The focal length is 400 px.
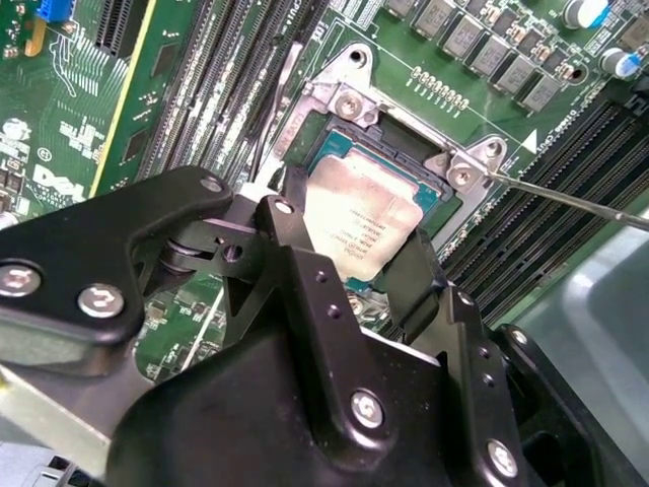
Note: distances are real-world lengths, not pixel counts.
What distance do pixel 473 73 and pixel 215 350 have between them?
16.5 centimetres

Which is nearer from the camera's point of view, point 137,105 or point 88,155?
point 137,105

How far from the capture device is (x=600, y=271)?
0.514 feet

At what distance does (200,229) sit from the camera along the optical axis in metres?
0.102

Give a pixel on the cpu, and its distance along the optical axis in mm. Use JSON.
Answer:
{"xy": [360, 218], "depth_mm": 147}

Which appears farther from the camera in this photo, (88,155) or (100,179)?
(88,155)

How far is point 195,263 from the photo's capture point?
10.7 centimetres

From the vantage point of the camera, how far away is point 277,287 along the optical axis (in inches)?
3.55

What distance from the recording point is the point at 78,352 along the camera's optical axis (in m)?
0.059

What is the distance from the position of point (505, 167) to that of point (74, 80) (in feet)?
0.500

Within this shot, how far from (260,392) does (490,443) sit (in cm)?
4.2

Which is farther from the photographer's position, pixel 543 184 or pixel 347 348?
pixel 543 184

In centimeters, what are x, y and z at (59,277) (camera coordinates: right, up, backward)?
(-4.3, -0.6, -6.4)

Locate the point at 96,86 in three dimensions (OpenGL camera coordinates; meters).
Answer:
(-0.077, 0.052, -0.135)

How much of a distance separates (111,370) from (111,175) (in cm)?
7.9

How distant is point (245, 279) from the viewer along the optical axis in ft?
0.376

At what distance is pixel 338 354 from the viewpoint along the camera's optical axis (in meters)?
0.071

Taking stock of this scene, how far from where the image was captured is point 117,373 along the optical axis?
6.5cm
